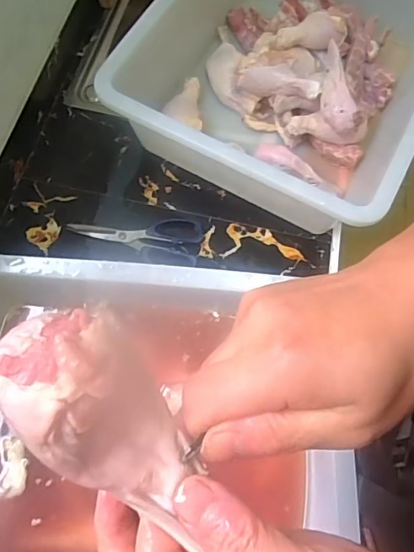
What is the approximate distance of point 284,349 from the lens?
19.4cm

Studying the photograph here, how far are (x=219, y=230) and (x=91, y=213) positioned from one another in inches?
7.03

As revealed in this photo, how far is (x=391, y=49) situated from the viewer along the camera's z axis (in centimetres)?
76.1

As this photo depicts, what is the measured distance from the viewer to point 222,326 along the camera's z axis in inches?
21.31

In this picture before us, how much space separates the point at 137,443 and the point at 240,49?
696 millimetres

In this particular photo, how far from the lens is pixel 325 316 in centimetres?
20.5

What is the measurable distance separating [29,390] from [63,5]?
657mm

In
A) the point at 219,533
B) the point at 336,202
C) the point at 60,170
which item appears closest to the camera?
the point at 219,533

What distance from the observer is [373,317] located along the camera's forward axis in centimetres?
20.5

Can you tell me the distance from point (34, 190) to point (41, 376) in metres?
0.544

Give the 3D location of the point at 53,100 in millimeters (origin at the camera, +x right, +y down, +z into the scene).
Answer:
(-236, -276, 702)

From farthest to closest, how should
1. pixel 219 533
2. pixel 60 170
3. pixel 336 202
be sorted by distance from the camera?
pixel 60 170
pixel 336 202
pixel 219 533

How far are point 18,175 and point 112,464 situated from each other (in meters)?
0.564

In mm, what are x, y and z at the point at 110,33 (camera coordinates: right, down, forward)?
(-171, -434, 790)

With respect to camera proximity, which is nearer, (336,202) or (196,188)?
(336,202)

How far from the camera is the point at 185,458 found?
20.5 centimetres

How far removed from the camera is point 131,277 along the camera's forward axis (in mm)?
481

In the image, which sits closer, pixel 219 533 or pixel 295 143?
pixel 219 533

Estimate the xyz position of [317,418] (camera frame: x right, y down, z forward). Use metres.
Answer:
(0.045, 0.054, 0.202)

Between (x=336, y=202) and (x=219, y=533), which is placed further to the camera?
(x=336, y=202)

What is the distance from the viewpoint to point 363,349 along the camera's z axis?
0.196m

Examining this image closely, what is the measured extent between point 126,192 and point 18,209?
0.148 metres

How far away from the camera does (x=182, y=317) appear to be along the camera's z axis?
1.771ft
